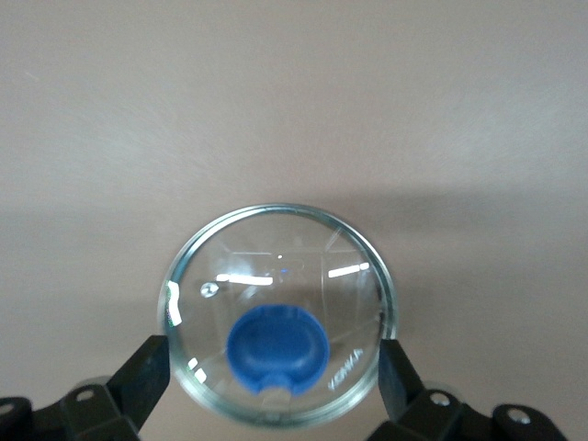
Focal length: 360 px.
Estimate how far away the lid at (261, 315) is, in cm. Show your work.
Actual span ~ 17.5 cm
Opposite edges: (159, 315), (395, 315)
Span in the image = 395 - 159 = 236 px
Depth = focal length * actual span / span in the image = 360 * 17.5 / 236 = 26.7 cm
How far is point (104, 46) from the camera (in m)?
0.24
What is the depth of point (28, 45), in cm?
24.0
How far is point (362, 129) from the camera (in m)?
0.25
